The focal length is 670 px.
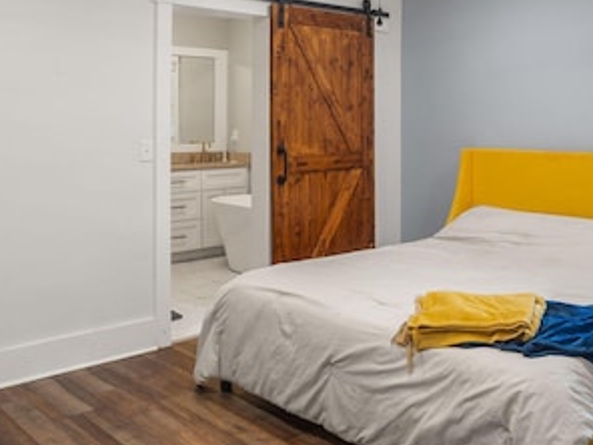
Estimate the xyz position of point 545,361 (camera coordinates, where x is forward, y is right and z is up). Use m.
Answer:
(2.17, 0.83, -0.46)

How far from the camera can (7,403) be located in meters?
3.67

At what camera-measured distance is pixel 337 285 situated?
125 inches

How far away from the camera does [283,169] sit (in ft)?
15.9

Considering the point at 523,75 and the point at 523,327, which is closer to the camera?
the point at 523,327

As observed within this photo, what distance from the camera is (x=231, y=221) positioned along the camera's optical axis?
20.0 feet

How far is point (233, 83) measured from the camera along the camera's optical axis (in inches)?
287

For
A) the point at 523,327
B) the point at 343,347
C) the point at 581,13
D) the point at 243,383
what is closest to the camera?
the point at 523,327

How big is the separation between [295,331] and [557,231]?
1745 millimetres

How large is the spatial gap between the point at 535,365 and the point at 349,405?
86 centimetres

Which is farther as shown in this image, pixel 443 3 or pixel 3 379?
pixel 443 3

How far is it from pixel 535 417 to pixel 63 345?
9.28 feet

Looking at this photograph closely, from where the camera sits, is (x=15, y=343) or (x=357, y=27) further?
(x=357, y=27)

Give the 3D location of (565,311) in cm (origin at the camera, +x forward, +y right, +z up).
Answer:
(252, 105, -35)

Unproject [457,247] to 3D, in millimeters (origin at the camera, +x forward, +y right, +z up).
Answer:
(3966, 971, -154)

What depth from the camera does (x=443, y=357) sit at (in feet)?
7.89

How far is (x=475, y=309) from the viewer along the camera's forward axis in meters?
2.52

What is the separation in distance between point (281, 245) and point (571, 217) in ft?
6.61

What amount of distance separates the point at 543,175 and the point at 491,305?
1.96 metres

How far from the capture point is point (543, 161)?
4207 millimetres

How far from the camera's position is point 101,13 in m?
3.99

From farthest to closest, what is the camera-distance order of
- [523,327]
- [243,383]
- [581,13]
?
[581,13] → [243,383] → [523,327]

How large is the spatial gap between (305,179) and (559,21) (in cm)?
212
